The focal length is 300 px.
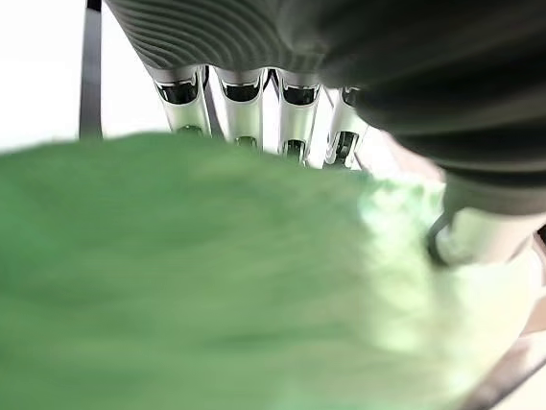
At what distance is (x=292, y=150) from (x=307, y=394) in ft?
0.379

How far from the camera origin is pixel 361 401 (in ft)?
0.229

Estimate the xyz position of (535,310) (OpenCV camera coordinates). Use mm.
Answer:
(130, 52, 146)

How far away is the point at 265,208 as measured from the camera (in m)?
0.095

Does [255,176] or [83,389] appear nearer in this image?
[83,389]

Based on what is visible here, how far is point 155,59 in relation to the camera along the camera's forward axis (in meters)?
0.098

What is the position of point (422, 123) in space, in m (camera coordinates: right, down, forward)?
(0.027, -0.014, 0.055)

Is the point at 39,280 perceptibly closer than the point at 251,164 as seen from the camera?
Yes

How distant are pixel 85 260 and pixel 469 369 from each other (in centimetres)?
10.5

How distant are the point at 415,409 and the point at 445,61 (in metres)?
0.077

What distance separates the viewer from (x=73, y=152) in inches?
3.67

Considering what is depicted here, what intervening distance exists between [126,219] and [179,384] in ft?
0.153

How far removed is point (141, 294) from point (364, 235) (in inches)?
2.56

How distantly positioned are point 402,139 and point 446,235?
0.028m

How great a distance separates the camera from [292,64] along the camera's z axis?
91 mm

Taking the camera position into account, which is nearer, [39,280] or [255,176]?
[39,280]

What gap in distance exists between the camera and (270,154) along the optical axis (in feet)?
0.370

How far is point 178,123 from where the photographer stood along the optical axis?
0.129 metres

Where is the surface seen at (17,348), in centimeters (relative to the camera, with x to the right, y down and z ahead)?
(-5.9, 3.3, 6.7)

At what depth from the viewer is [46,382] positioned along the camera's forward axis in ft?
0.208

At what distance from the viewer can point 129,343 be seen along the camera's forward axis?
69 millimetres
